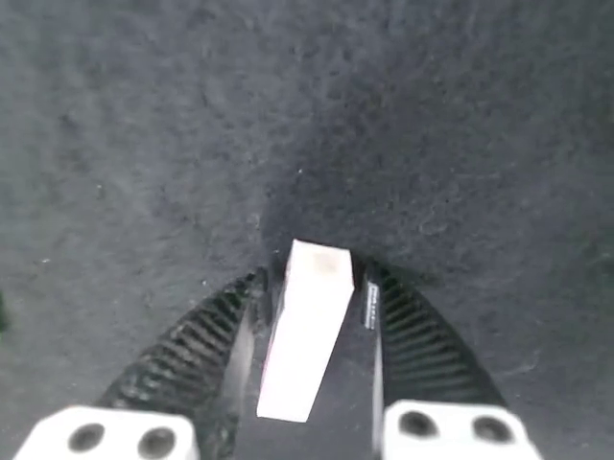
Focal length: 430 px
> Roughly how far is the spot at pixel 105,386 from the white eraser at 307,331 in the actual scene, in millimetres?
92 mm
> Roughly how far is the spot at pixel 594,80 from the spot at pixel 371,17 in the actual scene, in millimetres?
44 mm
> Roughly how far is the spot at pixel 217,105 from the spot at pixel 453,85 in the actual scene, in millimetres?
49 mm
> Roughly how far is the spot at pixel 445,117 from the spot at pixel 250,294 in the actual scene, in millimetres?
64 mm
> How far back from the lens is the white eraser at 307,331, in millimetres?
123 mm
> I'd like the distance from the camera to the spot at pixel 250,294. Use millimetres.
115 mm
